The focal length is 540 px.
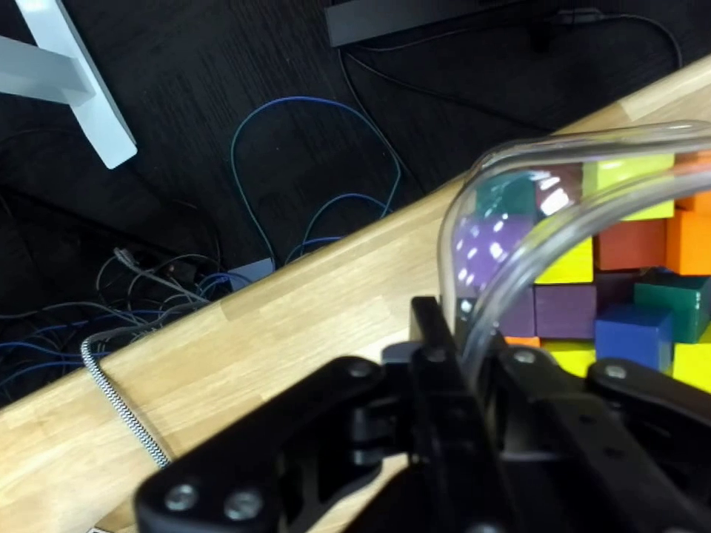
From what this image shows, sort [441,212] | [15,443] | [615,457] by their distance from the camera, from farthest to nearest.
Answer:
1. [15,443]
2. [441,212]
3. [615,457]

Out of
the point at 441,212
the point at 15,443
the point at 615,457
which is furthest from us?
the point at 15,443

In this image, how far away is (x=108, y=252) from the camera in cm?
118.2

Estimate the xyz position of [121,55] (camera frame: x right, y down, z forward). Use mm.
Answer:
(-478, -432, 1110)

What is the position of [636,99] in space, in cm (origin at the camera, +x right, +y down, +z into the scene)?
(15.0, -8.9, 29.1)

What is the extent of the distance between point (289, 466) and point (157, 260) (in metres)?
1.121

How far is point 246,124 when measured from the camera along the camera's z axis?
1.079 meters

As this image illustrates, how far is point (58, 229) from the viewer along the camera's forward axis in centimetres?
120.0

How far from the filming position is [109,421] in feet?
1.316

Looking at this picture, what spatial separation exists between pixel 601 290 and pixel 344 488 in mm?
184

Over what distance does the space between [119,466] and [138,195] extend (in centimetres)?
85.2

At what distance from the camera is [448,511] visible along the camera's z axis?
2.87 inches

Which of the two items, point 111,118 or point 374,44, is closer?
point 374,44

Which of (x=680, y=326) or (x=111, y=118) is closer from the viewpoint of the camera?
(x=680, y=326)

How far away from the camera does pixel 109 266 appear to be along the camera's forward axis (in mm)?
1179

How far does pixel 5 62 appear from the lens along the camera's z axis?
90.8cm

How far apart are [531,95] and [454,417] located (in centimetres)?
96.4

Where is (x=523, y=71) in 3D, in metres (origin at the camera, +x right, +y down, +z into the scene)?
(0.294, -0.341, 0.953)

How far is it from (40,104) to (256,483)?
51.85 inches

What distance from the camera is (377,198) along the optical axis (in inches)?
41.40

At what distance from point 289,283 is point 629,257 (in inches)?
7.63

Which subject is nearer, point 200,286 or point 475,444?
point 475,444

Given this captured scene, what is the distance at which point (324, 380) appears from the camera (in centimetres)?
11.6
